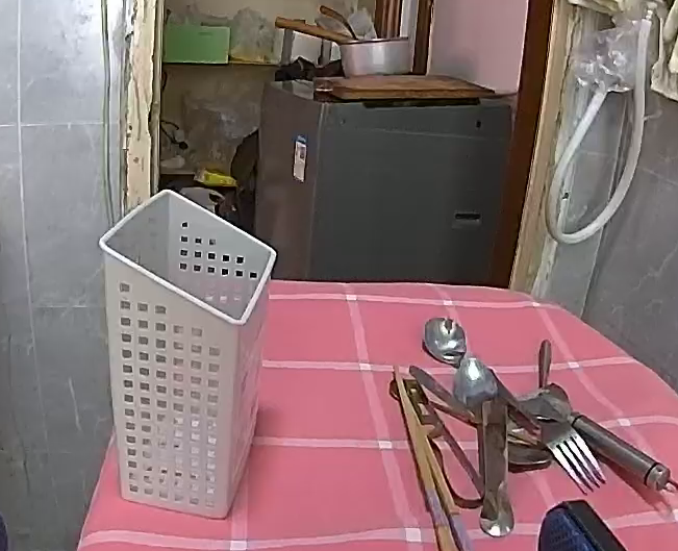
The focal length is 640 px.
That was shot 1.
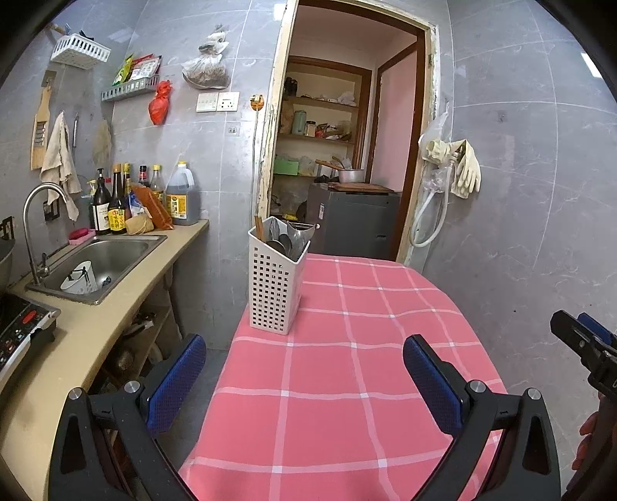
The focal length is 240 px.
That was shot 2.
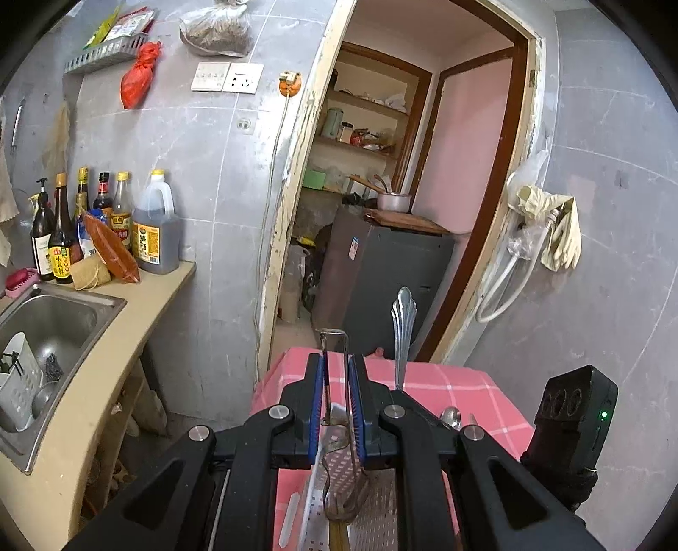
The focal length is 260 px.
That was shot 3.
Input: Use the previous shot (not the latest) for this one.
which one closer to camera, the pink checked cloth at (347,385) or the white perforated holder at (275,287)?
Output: The closer one is the pink checked cloth.
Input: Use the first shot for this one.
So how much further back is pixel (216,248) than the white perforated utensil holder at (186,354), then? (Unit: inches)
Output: Something like 3.7 in.
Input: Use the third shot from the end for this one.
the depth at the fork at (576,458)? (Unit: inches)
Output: It's about 17.1 in away.
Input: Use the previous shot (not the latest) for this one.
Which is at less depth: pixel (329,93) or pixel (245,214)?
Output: Looks like pixel (245,214).
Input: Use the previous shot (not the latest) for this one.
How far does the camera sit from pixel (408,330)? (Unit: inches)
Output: I'd say 16.6 in.
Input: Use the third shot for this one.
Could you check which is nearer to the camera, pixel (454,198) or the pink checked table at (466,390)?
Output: That would be the pink checked table at (466,390).
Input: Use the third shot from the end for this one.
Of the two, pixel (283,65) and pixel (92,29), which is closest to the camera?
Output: The closer one is pixel (92,29).
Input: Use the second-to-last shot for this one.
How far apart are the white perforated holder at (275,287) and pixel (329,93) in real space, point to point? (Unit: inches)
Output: roughly 90.0 in
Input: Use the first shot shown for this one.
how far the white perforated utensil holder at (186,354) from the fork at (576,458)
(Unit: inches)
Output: That's roughly 11.5 in.
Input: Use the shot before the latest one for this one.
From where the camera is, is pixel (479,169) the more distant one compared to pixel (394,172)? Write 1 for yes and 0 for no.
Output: 0
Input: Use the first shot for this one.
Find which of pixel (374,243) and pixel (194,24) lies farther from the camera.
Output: Pixel (194,24), I'd say.
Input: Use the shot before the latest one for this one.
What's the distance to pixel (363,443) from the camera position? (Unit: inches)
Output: Somewhere near 8.2 in.
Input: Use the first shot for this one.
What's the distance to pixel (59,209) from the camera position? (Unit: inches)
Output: Depth: 35.9 in.
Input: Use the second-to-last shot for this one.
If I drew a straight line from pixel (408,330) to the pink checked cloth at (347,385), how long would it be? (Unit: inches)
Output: My estimate is 7.7 in.
